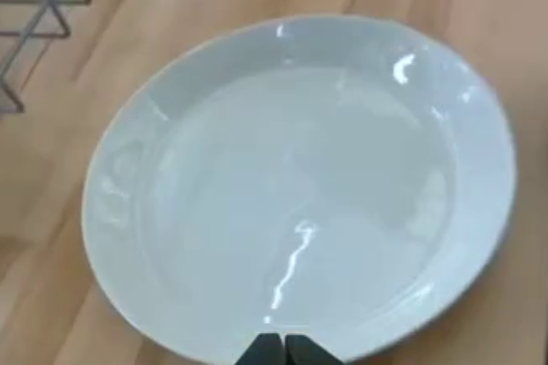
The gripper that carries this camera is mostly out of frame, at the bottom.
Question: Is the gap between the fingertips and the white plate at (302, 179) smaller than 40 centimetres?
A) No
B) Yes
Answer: B)

